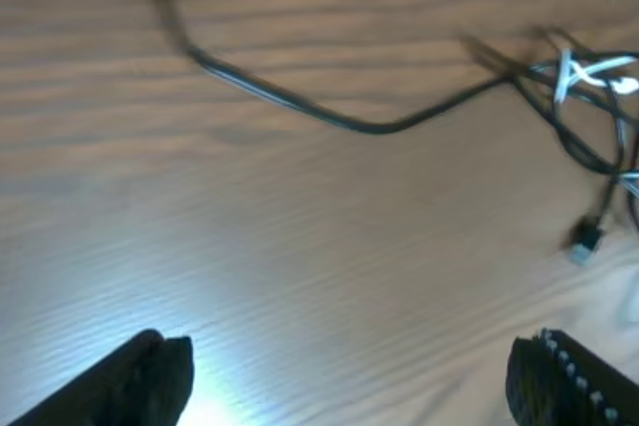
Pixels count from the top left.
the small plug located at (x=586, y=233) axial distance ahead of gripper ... 275 mm
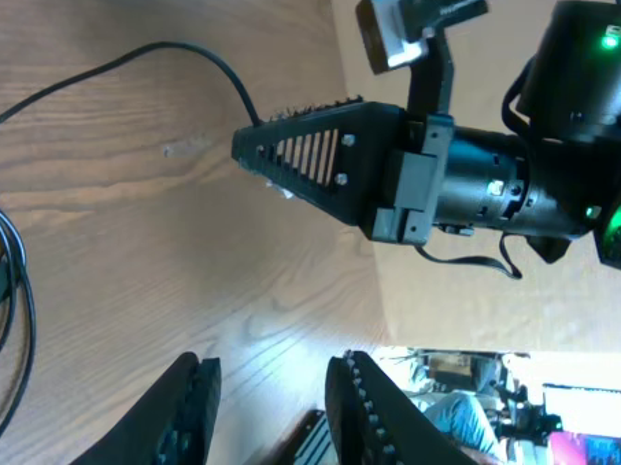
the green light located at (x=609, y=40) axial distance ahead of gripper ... 151 mm
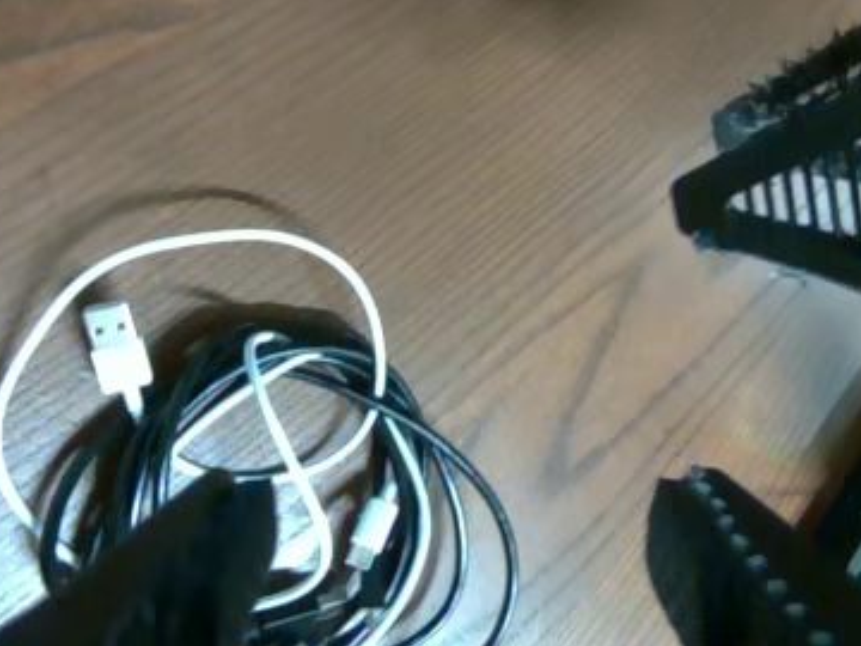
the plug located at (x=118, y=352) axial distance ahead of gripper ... 115 mm
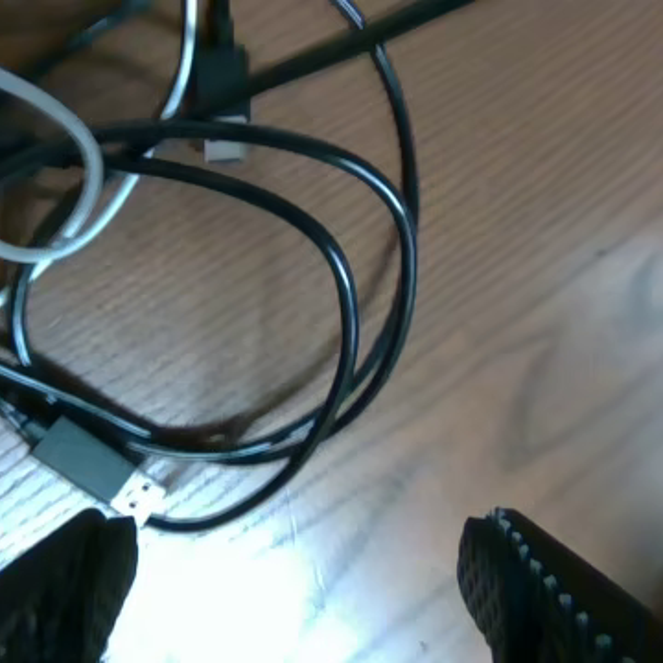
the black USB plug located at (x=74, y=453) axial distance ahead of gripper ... 65 mm
